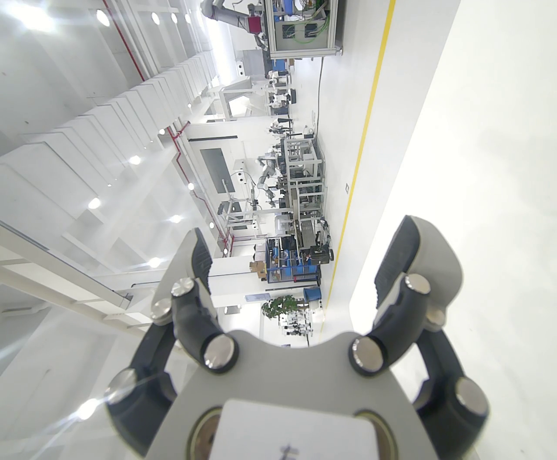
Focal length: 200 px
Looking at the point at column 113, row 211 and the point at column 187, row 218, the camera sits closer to the point at column 113, row 211.
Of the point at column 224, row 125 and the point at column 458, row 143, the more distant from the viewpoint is the point at column 224, row 125.
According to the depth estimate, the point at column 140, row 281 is 15.5 ft from the camera.
